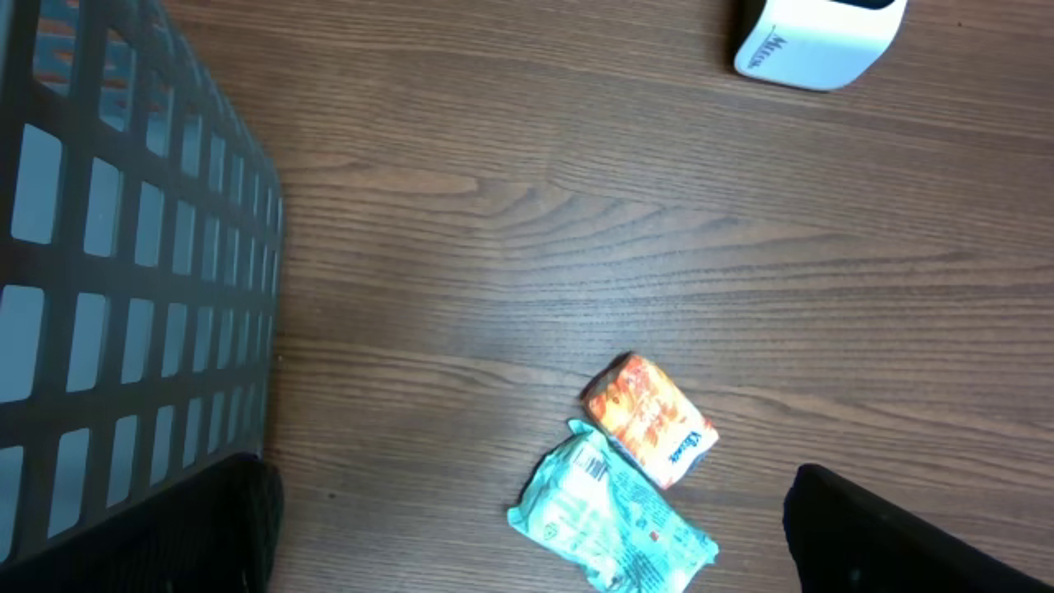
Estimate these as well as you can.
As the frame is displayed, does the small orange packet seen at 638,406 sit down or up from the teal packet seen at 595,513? up
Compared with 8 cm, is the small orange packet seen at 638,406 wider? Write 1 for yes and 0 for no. 0
